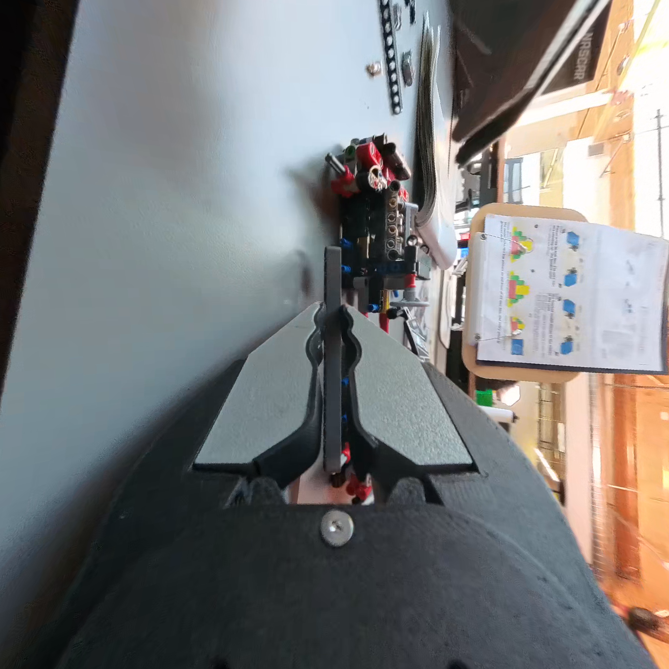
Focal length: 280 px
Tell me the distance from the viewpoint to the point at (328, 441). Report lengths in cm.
I'd say 15.4 cm.
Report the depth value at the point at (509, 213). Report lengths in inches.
21.4 in or so.
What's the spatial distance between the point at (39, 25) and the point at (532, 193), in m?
Looks like 6.323 m.
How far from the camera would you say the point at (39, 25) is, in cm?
Looks like 6.2 cm.
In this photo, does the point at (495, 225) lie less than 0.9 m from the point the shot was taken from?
Yes.
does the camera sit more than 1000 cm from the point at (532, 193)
No.
